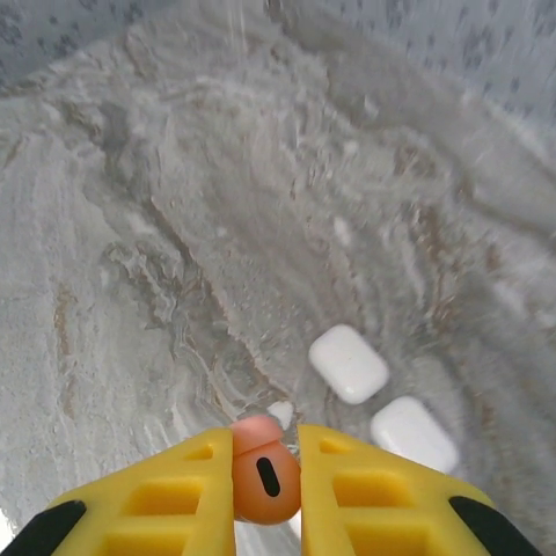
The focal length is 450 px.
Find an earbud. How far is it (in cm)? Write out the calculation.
Pixel: (265, 480)
Edge pixels: (264, 416), (268, 523)
Span in the image = sqrt((268 - 264)^2 + (523 - 416)^2) = 107 px
Real span: about 2.0 cm
Distance = focal length * real span / span in the image = 450 * 2.0 / 107 = 8.4 cm
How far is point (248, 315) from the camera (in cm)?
38.9
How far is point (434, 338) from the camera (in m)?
0.371
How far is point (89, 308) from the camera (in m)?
0.398
